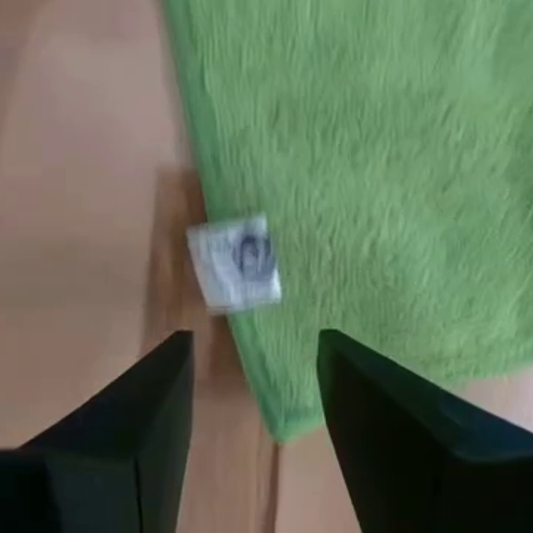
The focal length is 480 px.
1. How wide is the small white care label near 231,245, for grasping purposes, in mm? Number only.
19
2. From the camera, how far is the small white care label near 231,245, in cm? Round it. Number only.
11
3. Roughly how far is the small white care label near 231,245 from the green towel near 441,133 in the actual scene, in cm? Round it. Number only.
6
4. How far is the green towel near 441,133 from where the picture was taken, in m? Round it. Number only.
0.12
